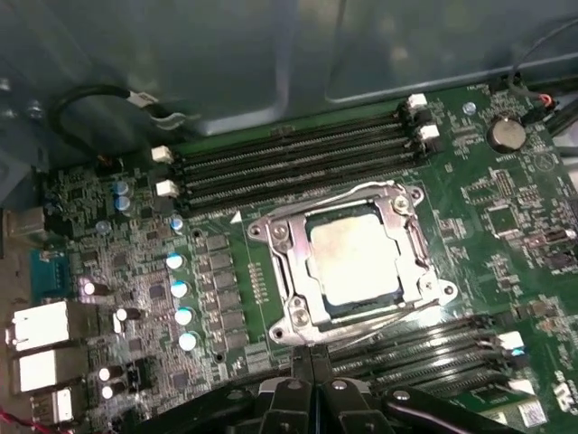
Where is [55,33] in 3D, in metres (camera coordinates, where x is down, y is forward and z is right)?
(-0.068, 0.128, -0.084)

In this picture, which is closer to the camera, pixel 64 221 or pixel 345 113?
pixel 64 221

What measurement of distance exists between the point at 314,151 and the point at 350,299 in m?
0.086

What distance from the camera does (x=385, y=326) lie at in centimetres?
18.6

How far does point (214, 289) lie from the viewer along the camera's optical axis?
189mm

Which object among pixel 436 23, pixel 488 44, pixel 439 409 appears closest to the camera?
pixel 439 409

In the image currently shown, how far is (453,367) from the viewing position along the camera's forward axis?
0.179m

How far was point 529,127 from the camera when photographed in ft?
0.726

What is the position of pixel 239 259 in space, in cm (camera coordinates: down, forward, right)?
(2.1, 19.5, -2.6)

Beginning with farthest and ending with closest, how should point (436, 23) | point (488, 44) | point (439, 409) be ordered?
1. point (488, 44)
2. point (436, 23)
3. point (439, 409)

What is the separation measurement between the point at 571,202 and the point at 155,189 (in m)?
0.240

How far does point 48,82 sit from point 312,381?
0.157 m

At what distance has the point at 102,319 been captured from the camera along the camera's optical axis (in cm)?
18.5

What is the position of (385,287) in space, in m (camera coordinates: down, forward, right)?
(0.035, 0.185, 0.051)

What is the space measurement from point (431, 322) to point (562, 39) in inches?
7.14

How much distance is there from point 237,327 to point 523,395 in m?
0.133

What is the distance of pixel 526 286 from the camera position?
0.640 ft

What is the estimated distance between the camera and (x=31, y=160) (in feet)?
0.515

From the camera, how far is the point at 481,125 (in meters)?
0.220

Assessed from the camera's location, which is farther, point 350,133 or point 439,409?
point 350,133

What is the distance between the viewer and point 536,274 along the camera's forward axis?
19.7cm

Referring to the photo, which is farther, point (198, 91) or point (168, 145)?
point (168, 145)

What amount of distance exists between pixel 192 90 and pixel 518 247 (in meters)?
0.197
